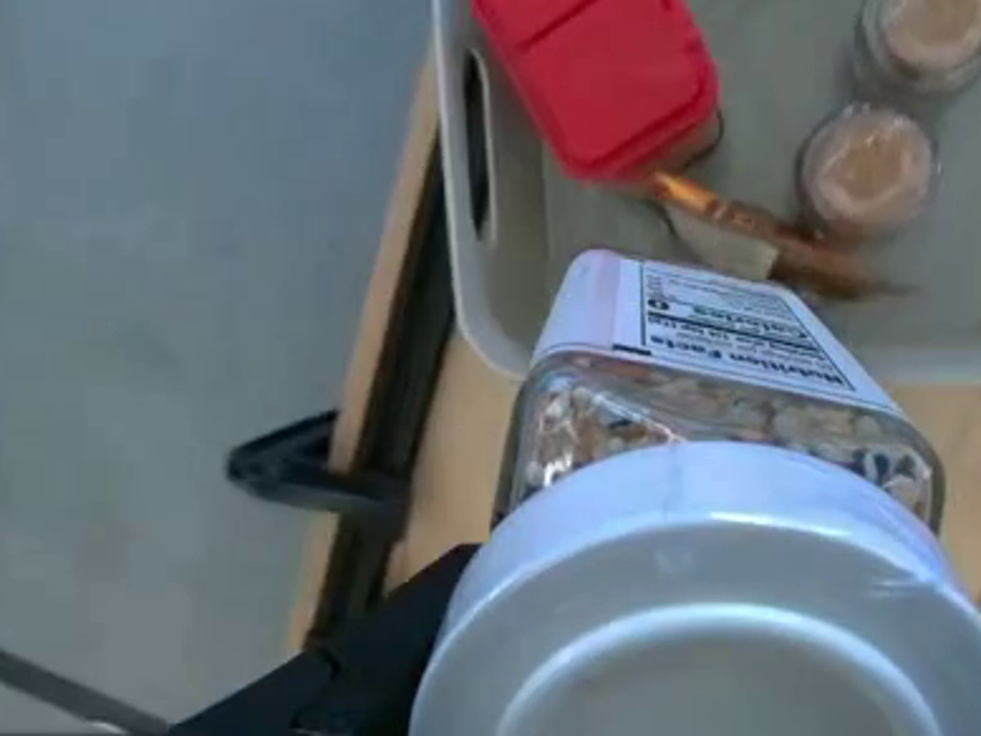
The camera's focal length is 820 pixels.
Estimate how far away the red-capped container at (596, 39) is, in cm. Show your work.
Actual size ~ 5.4 cm
Edges: (510, 79), (717, 79)
Apparent size = 717 - 510 = 207 px
Depth = focal length * actual size / apparent size = 820 * 5.4 / 207 = 21.4 cm
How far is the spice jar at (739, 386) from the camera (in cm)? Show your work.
Actual size ~ 3.8 cm
Edges: (526, 381), (882, 391)
Apparent size = sqrt((882 - 526)**2 + (391 - 381)**2) = 356 px
Depth = focal length * actual size / apparent size = 820 * 3.8 / 356 = 8.8 cm
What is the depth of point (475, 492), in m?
0.332
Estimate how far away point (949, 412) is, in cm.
28.9
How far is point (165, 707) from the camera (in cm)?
140.2
